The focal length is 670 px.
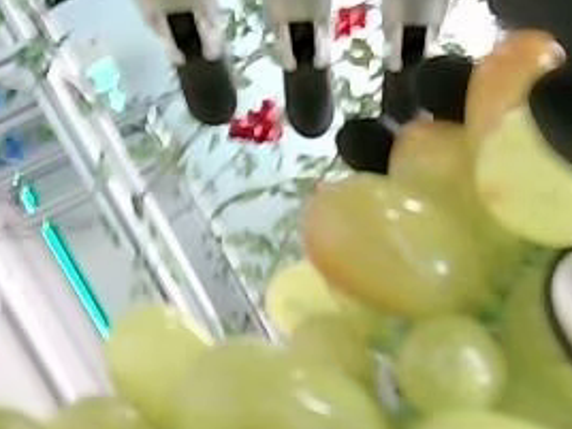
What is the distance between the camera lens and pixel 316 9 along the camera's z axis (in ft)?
0.524

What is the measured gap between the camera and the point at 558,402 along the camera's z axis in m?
0.105

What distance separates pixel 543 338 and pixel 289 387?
4.4 centimetres

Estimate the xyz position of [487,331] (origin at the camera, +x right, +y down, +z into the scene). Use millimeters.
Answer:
(35, 20, 112)

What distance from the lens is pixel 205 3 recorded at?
0.156 meters

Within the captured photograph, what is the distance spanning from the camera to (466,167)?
0.127 meters

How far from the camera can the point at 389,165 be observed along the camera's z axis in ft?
0.486

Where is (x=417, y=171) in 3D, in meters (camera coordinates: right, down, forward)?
(0.026, -0.008, 0.133)

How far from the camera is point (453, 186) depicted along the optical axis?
0.416 ft

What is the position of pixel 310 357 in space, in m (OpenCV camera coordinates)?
(0.004, 0.024, 0.109)

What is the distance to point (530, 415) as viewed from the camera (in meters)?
0.107

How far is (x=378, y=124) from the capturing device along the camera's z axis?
168 mm

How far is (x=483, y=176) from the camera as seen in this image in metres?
0.117
